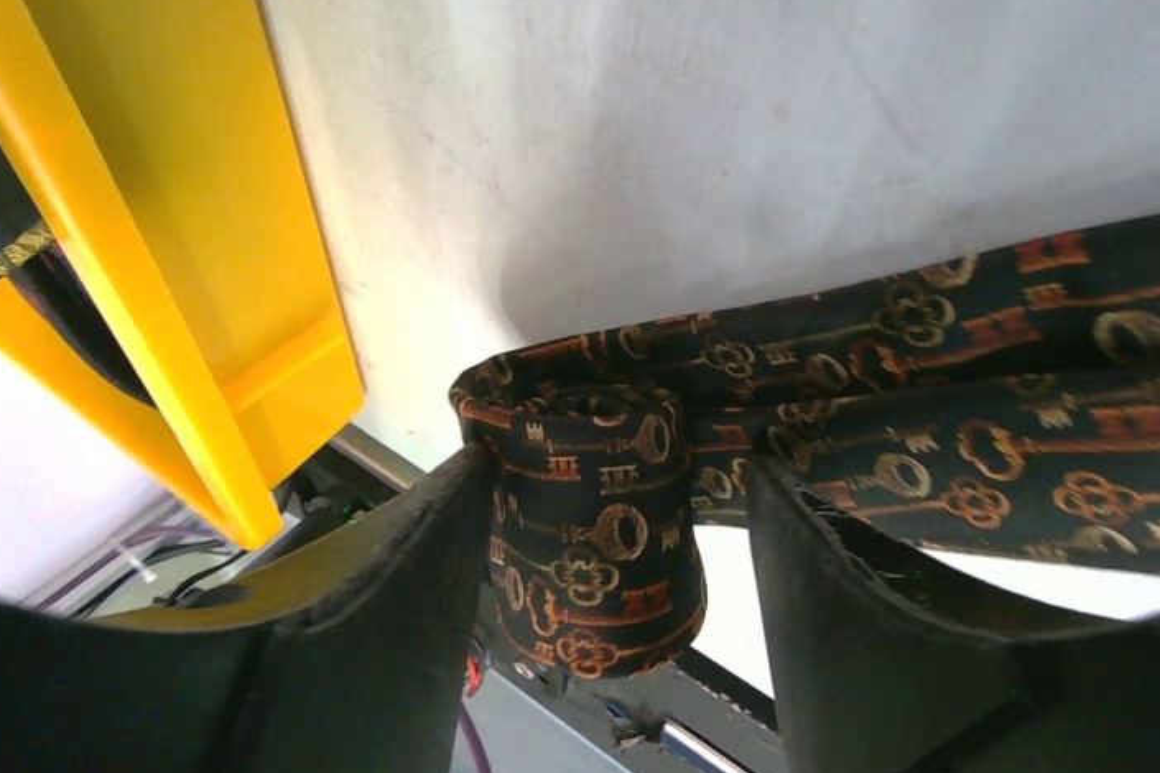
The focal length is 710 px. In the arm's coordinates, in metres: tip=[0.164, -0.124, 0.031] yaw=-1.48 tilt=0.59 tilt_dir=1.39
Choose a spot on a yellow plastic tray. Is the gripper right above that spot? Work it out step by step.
Yellow plastic tray: pixel (124, 89)
Where the gripper would land: (613, 471)
Error right in the image ≈ -0.104 m
Error up in the image ≈ 0.065 m
Image right, in the arm's axes = (cos(yaw), sin(yaw)) = (cos(-1.48), sin(-1.48)) = (0.091, -0.996)
Image up, in the arm's axes = (-sin(yaw), cos(yaw)) = (0.996, 0.091)
Move = error right × image right + error up × image up = -0.104 × (0.091, -0.996) + 0.065 × (0.996, 0.091) = (0.055, 0.109) m
New position = tip + move = (0.164, -0.124) + (0.055, 0.109) = (0.219, -0.015) m
Length of the move = √(0.055² + 0.109²) = 0.122 m
Lined up (within 0.02 m)? 0.122 ≥ 0.02, so no
